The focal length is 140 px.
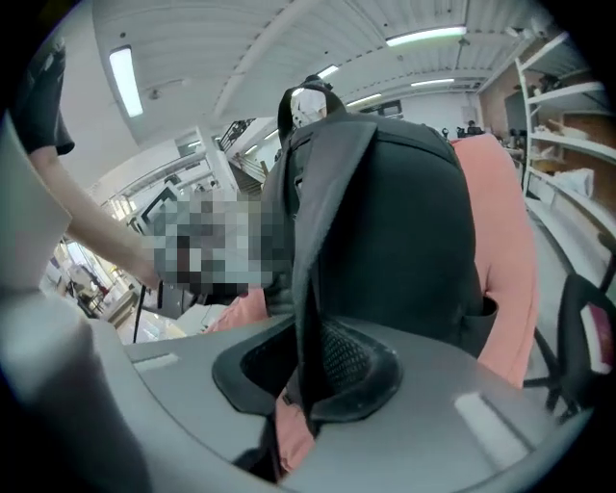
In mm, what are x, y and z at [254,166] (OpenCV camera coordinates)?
(-2440, -3420, 5772)

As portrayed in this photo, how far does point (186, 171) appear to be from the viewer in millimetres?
2330

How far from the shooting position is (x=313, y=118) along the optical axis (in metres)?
0.945

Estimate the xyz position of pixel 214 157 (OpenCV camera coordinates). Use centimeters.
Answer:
(-217.7, -196.3, 268.9)

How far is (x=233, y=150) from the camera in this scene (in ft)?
18.508

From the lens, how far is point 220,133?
15.426ft

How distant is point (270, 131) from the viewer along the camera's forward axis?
15.430 ft

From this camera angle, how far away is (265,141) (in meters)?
5.159

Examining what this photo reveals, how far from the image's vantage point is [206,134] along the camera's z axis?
245.6 cm

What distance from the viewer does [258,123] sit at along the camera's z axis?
4.157 meters

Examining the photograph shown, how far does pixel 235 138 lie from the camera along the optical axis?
4.953 meters
